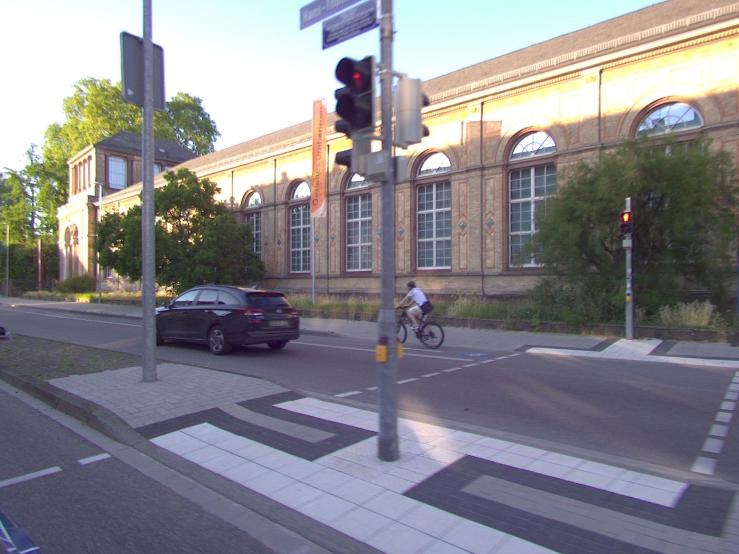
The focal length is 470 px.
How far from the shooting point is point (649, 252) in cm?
1422

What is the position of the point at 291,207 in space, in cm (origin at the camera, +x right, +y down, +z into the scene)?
(-493, -432, 2994)

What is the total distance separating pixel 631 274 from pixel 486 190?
1004cm

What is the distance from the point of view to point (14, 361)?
810 cm

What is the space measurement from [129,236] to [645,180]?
79.1ft

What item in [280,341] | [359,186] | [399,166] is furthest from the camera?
[359,186]

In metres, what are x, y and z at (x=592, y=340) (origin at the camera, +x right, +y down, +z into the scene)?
(5.58, 1.56, 11.90)

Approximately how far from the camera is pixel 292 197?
99.8ft

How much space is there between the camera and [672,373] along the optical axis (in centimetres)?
830

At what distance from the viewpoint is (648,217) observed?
43.7 feet

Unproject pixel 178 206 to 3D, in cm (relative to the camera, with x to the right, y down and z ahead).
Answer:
(-1170, -418, 2868)

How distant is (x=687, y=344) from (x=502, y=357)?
15.1 feet

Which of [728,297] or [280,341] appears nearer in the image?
[280,341]

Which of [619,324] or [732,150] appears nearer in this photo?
[619,324]

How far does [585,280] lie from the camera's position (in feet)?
44.6

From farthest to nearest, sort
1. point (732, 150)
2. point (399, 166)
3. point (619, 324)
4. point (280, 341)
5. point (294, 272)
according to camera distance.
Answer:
point (294, 272) → point (732, 150) → point (619, 324) → point (280, 341) → point (399, 166)

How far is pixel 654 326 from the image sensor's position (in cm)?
1195

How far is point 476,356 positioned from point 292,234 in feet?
71.4

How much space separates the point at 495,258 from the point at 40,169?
7055cm

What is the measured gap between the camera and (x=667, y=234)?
539 inches

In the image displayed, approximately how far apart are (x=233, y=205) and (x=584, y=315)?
87.6ft

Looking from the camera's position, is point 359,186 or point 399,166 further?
point 359,186

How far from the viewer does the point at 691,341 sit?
1140cm
